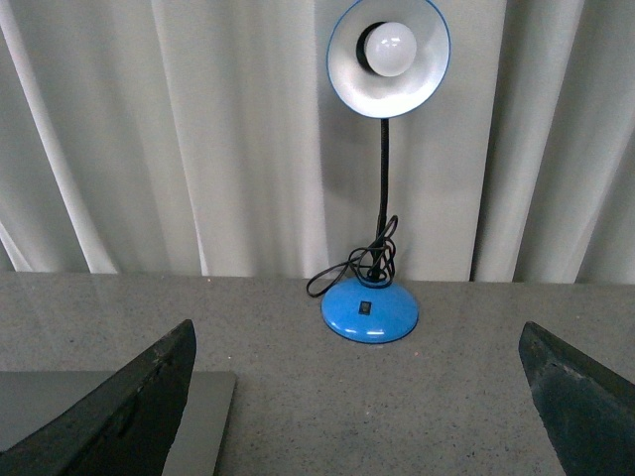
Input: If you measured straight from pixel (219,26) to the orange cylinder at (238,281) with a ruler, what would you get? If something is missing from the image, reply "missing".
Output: missing
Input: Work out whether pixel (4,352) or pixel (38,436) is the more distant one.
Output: Pixel (4,352) is further away.
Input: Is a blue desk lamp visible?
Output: yes
